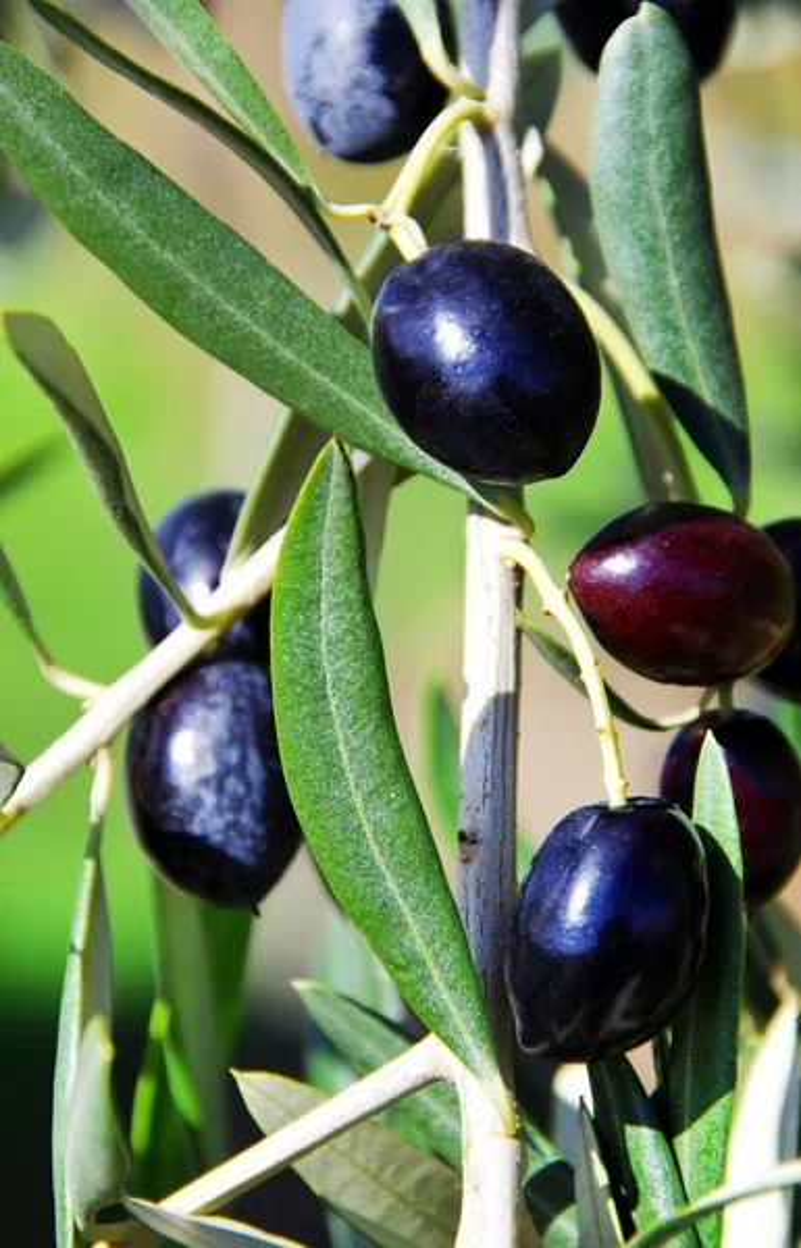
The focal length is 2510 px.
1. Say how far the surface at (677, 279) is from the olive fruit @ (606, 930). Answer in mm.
70 millimeters
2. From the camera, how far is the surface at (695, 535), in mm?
216 millimeters
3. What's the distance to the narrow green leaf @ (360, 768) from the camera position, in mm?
205 millimeters
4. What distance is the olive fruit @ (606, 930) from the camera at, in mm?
200 millimeters
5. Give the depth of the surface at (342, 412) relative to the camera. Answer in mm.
221 millimeters
